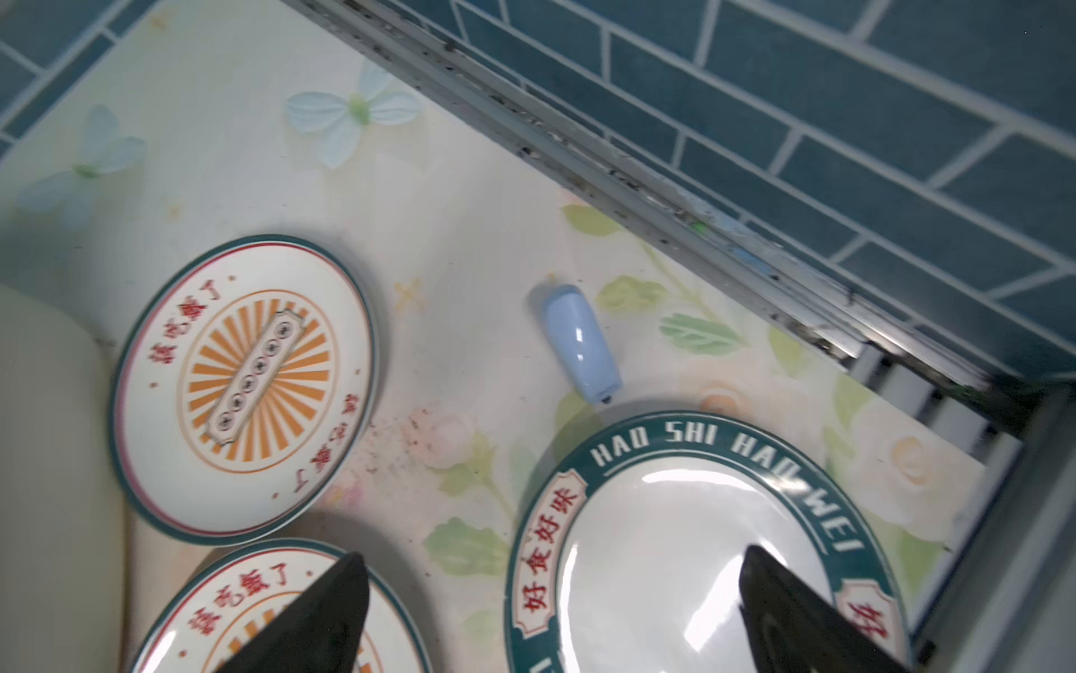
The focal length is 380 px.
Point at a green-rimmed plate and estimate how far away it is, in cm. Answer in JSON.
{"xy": [681, 487], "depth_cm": 20.9}
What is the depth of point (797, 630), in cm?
6.4
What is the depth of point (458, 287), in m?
0.25
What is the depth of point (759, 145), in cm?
22.9
